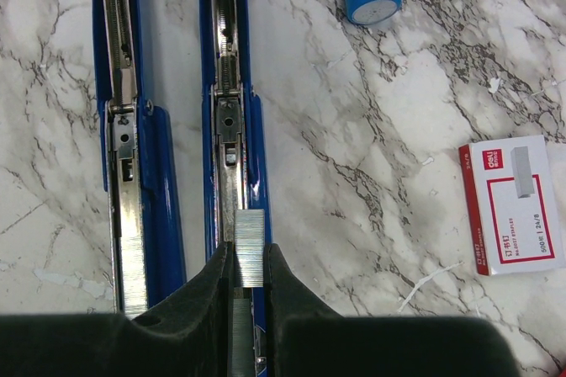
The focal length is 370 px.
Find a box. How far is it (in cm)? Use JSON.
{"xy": [505, 164], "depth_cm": 18.5}
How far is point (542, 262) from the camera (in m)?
0.18
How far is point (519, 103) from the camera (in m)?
0.20
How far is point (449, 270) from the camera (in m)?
0.19
